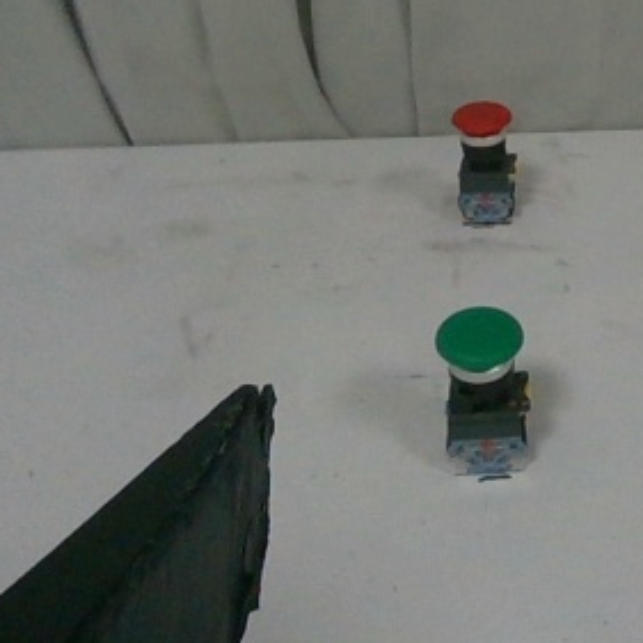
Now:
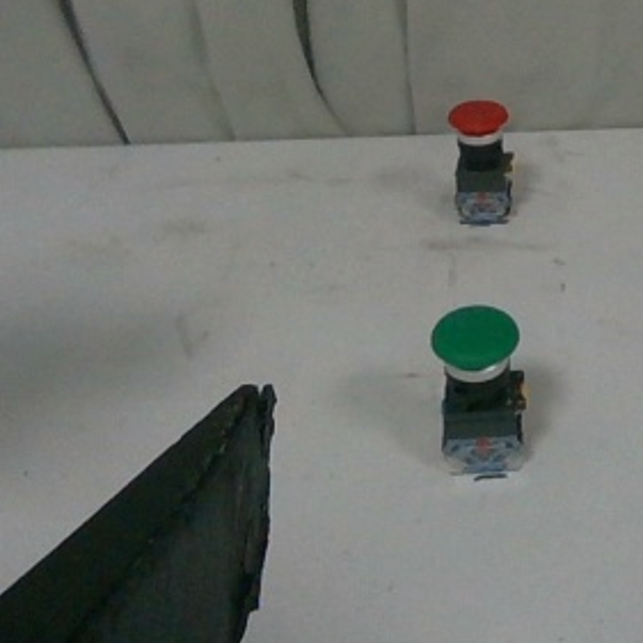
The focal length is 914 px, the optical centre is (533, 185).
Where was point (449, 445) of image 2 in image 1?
[453, 445]
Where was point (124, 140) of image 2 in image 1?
[128, 141]
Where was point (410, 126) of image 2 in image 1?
[414, 128]
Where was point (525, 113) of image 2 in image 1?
[528, 114]
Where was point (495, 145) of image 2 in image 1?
[498, 146]
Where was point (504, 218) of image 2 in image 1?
[508, 219]
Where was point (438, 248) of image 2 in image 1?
[441, 249]
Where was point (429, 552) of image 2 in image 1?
[432, 553]
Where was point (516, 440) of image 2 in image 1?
[520, 441]
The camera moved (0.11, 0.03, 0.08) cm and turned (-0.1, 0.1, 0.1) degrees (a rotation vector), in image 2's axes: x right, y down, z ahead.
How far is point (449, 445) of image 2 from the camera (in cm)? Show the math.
Match in image 1: (453, 445)
Lens distortion: small
Corrected for the turn = (453, 445) rotated by (0.1, -0.1, -0.1) degrees = (452, 443)
Disparity in x = 452 - 449 = 3 px, too small to triangulate
Depth ~ 40.7 cm
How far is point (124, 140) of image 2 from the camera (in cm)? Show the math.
Match in image 1: (128, 141)
Lens distortion: small
Corrected for the turn = (128, 141) rotated by (0.1, -0.1, -0.1) degrees = (126, 140)
Disparity in x = 126 - 124 = 2 px, too small to triangulate
Depth ~ 71.5 cm
